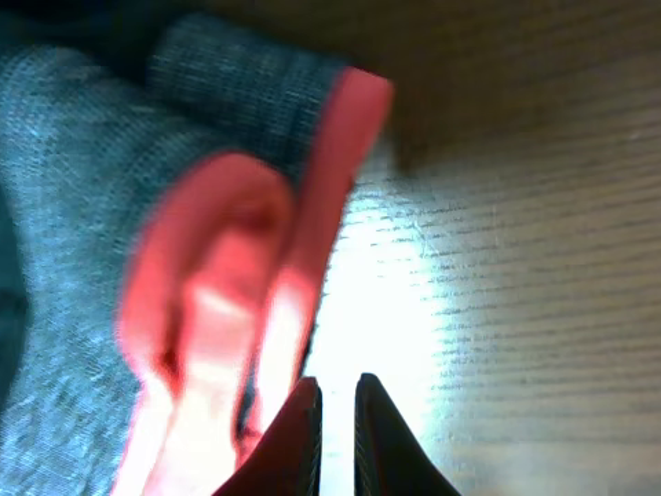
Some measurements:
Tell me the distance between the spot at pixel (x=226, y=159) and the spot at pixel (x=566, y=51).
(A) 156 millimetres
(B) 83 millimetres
B
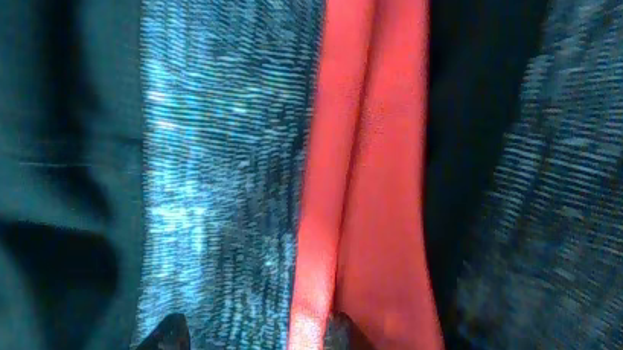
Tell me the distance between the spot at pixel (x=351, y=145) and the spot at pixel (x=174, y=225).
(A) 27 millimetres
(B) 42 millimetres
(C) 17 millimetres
B
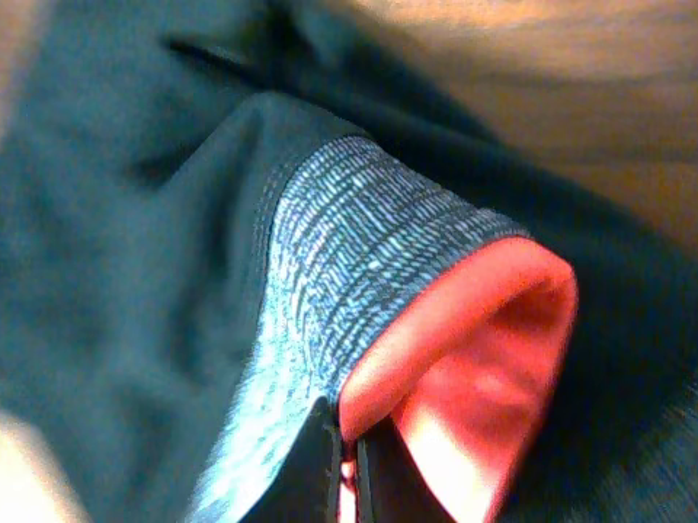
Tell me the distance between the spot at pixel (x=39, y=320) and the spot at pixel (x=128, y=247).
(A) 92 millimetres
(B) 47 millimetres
A
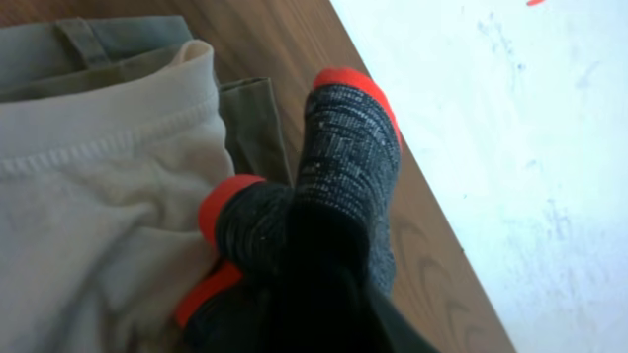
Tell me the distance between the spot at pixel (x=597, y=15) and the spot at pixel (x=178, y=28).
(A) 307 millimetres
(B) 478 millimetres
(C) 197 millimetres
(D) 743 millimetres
A
